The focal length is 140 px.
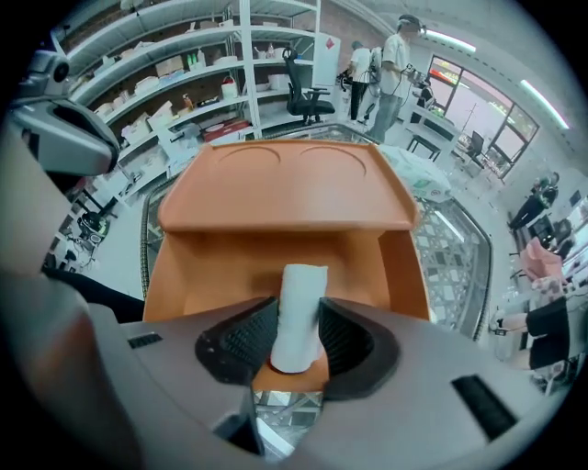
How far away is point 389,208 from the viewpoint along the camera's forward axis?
119 millimetres

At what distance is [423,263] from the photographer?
0.175m

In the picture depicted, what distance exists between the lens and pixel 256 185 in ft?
0.430

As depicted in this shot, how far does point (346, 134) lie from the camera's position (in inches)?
15.01

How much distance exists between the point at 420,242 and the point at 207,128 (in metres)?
2.318

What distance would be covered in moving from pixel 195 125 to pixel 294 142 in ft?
6.084

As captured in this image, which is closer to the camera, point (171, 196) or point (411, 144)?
point (171, 196)

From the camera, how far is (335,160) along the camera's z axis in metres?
0.157

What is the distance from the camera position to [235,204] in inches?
4.69

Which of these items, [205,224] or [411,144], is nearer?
[205,224]

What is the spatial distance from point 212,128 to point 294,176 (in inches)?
82.65

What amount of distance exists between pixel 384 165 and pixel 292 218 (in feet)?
0.437

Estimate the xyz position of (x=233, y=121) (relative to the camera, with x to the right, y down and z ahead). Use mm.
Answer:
(-905, -1526, 1543)

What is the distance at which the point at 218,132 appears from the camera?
1410 millimetres

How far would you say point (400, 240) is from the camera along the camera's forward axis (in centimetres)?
12.5

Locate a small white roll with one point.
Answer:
(299, 312)

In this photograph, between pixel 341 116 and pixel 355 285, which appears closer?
pixel 355 285

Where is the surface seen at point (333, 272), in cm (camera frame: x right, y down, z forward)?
(4.0, 4.7, 15.0)
